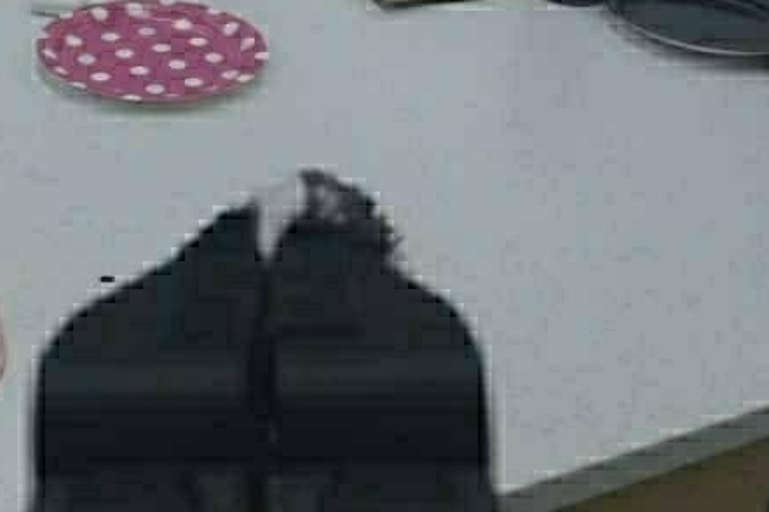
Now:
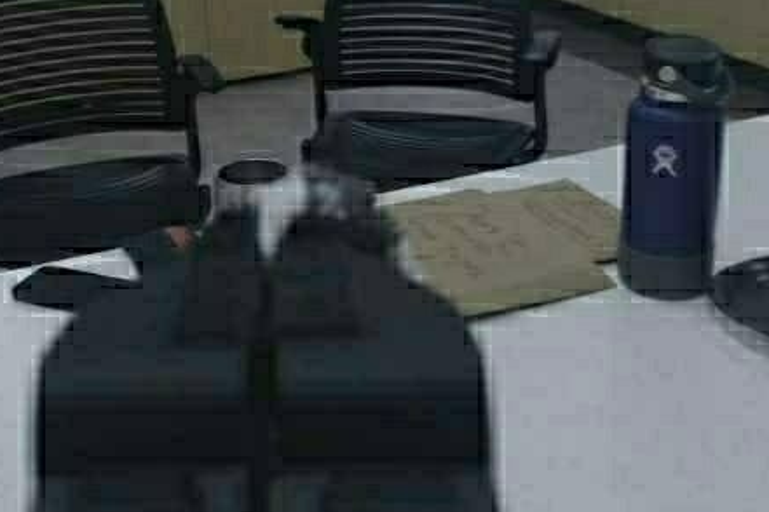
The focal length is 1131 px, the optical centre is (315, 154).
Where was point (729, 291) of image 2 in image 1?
[622, 4]
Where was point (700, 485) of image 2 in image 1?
[579, 128]
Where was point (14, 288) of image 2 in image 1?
out of view
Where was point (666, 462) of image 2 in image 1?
[555, 112]
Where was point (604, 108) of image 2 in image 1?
out of view
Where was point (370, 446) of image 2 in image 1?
on the gripper
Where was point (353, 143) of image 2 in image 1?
out of view
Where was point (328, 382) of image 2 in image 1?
on the gripper
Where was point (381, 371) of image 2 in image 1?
on the gripper
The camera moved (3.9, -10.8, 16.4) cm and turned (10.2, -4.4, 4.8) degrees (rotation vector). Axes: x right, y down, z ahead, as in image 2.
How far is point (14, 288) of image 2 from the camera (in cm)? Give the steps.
In image 1: out of view, so can't triangulate
Depth by eye ≈ 110.3 cm
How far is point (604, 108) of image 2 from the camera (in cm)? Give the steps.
In image 1: out of view, so can't triangulate
Depth by eye ≈ 407.4 cm
